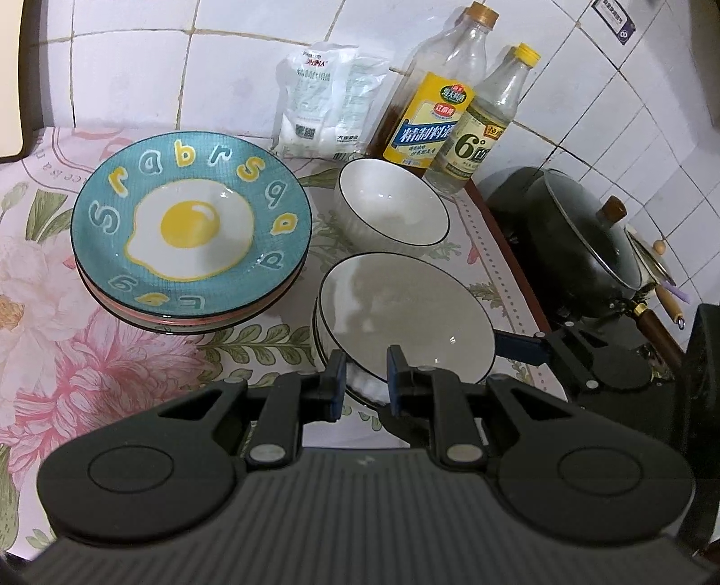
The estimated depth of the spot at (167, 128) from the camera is 0.34 m.
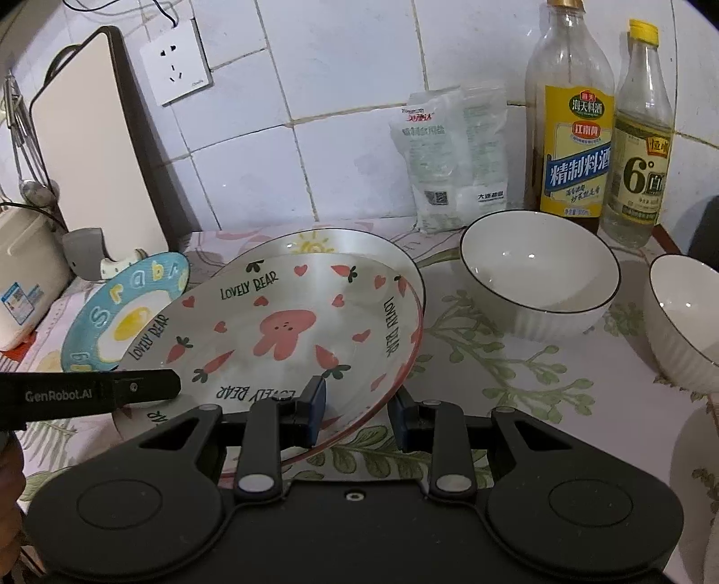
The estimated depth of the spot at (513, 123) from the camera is 0.28 m.
